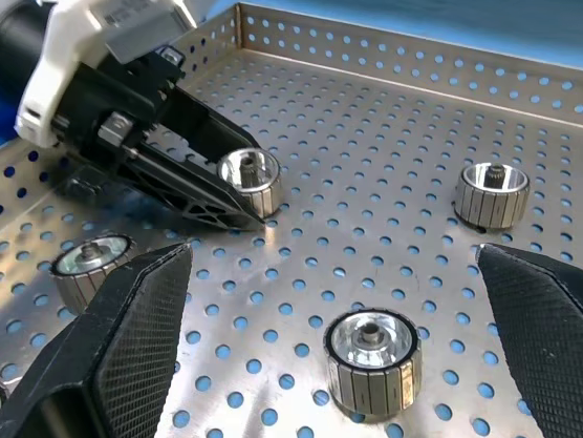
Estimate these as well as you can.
> Work out how far the metal rollers at (372,359) is from the camera's viewpoint. Report lengths in inches.
About 5.8 inches.
> Find which of pixel (13,357) and pixel (463,110) lies farther from the camera.
Pixel (463,110).
> Which would the camera see as farther away: pixel (359,115) or pixel (332,178)?
Pixel (359,115).
> For pixel (509,303) and pixel (79,330), whose distance to the camera is larger?
Pixel (509,303).
